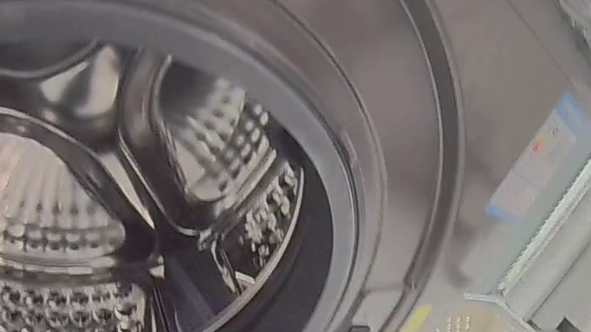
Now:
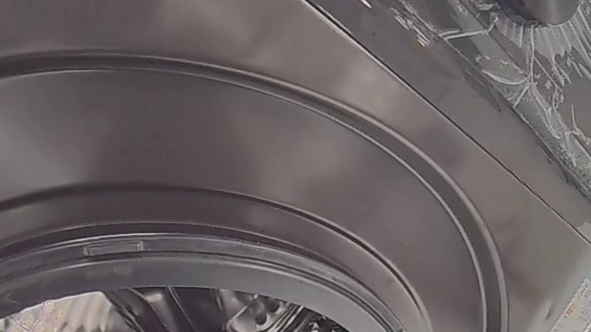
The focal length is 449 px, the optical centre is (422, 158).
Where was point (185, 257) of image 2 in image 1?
out of view
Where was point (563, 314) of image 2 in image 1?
[531, 151]
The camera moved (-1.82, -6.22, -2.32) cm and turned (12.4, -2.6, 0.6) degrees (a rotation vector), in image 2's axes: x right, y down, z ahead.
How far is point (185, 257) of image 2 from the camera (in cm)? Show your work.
Match in image 1: out of view, so can't triangulate
Depth ≈ 16.0 cm
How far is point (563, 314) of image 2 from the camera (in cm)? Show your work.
Match in image 1: (531, 151)
Lens distortion: too large to triangulate
Depth ≈ 34.8 cm
